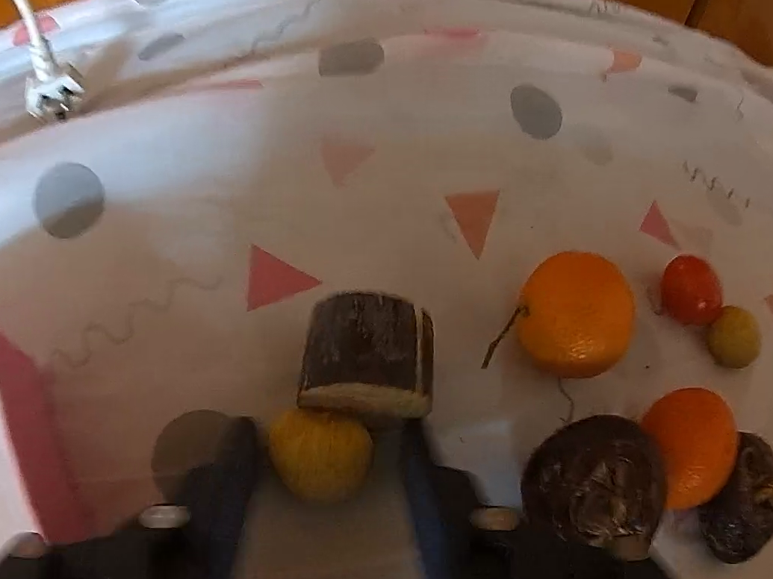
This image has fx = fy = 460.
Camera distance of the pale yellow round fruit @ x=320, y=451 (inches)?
4.2 in

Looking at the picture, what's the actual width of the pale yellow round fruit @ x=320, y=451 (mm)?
26 mm

